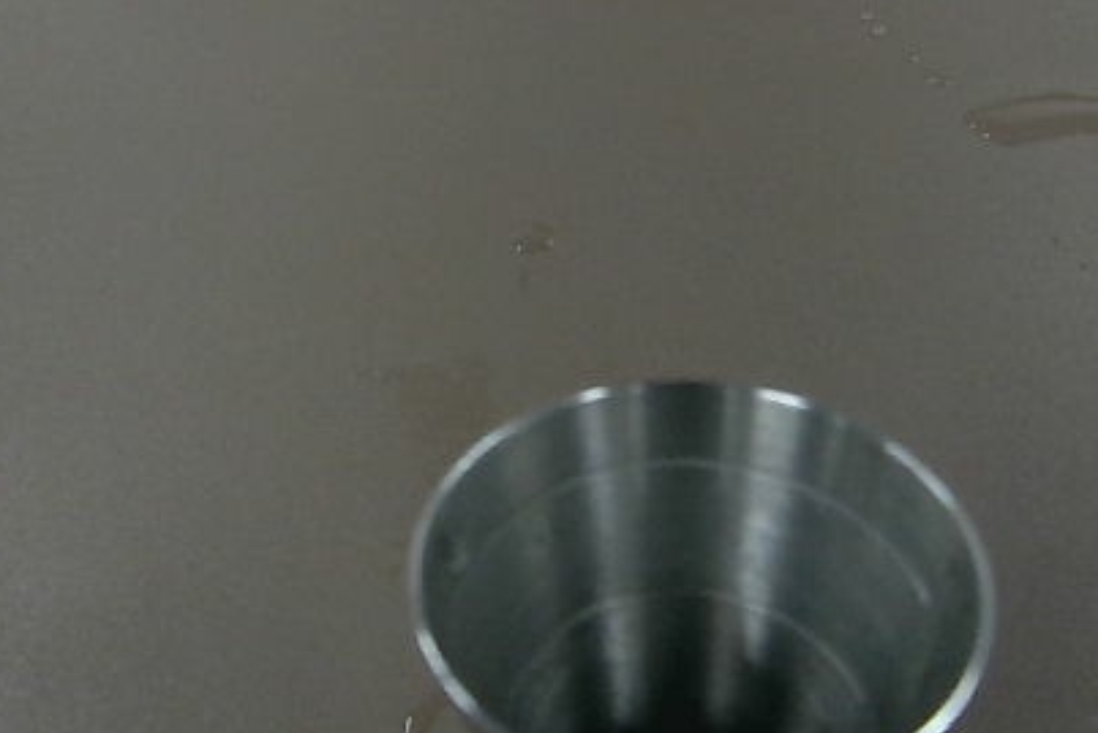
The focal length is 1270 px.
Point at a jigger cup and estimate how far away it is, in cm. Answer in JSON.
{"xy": [704, 603], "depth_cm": 19.8}
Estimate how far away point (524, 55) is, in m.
0.40
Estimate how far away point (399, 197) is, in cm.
34.7
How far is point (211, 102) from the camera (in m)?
0.39
